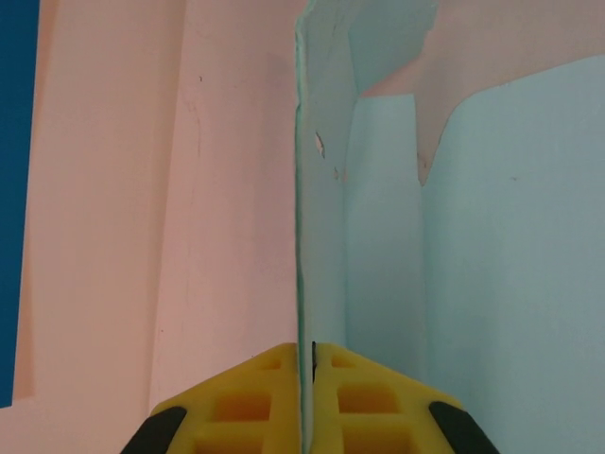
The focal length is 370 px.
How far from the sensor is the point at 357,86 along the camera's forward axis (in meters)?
0.207

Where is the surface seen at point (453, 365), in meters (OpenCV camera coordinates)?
(0.068, 0.063, 0.168)

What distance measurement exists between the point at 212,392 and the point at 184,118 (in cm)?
36.5

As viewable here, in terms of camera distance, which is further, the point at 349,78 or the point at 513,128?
the point at 349,78

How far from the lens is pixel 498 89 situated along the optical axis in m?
0.158

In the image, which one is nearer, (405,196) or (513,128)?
(513,128)

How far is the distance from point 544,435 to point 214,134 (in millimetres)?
311

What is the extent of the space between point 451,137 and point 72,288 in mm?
375

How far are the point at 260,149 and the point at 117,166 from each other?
191mm

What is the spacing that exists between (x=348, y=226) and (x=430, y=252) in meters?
0.053

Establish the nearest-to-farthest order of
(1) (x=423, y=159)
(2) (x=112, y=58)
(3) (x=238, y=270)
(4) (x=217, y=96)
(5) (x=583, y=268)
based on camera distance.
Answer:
(5) (x=583, y=268) → (1) (x=423, y=159) → (3) (x=238, y=270) → (4) (x=217, y=96) → (2) (x=112, y=58)

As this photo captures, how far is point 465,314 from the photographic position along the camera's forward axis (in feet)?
0.540

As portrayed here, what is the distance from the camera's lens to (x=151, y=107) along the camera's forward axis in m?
0.404

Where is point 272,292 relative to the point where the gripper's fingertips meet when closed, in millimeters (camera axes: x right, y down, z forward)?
(-23, 13, 173)

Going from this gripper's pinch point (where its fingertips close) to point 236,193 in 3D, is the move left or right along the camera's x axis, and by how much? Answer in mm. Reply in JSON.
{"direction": "left", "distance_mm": 56}

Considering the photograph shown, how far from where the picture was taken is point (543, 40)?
0.146 m

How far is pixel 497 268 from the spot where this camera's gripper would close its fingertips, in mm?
103

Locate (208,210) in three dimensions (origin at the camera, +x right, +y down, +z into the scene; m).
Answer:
(-0.087, -0.015, 0.341)

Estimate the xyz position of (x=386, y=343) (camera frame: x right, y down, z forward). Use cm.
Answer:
(4.4, 6.1, 19.4)

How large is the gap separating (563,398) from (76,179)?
16.07 inches

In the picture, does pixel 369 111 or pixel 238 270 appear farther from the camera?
pixel 238 270

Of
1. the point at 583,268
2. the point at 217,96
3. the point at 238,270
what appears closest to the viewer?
the point at 583,268

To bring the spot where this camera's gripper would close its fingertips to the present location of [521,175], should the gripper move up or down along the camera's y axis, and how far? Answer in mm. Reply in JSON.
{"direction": "up", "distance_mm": 56}

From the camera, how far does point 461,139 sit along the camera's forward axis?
16.9cm

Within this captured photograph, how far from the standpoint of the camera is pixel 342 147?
0.676ft

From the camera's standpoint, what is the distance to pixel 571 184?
13.7 cm

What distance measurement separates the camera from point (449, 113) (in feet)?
0.572
